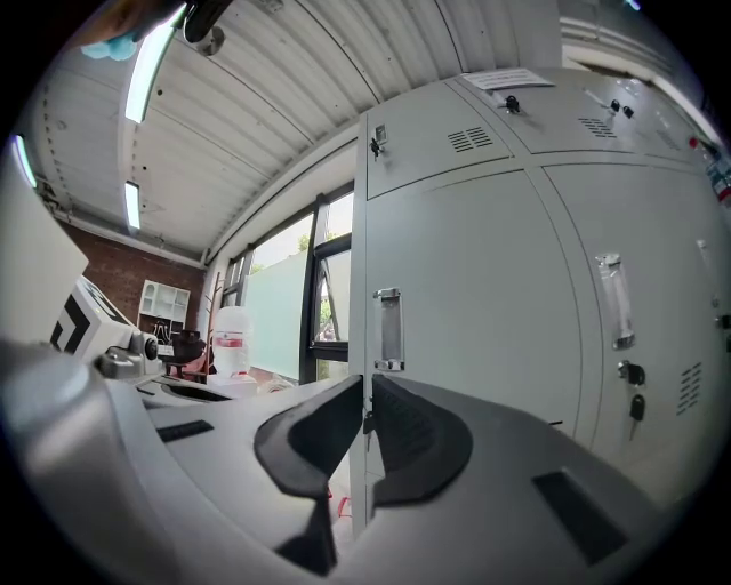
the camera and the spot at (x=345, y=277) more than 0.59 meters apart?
yep
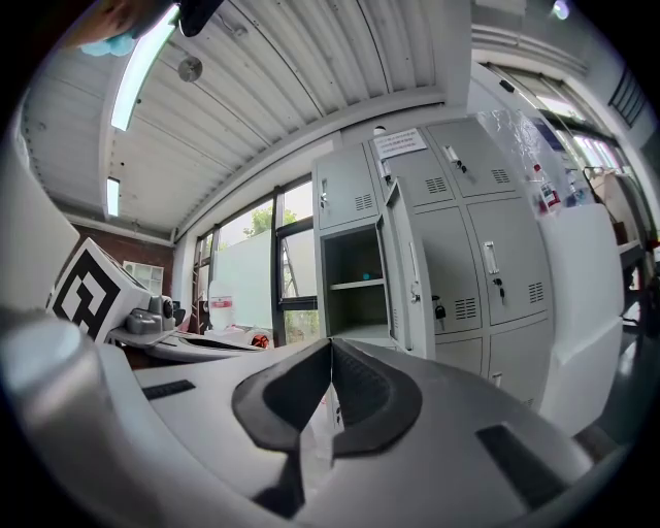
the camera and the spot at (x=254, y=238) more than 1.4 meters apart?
yep
